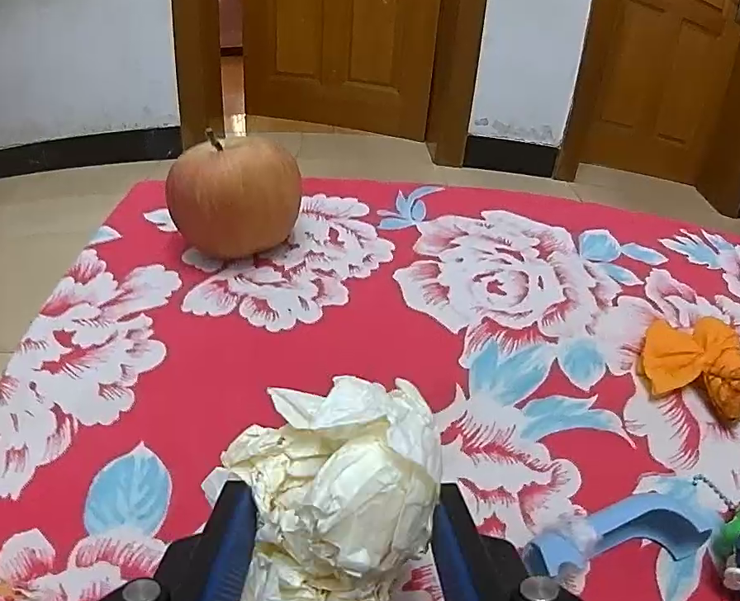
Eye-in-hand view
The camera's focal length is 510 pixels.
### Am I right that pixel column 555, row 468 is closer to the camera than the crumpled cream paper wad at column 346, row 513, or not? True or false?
false

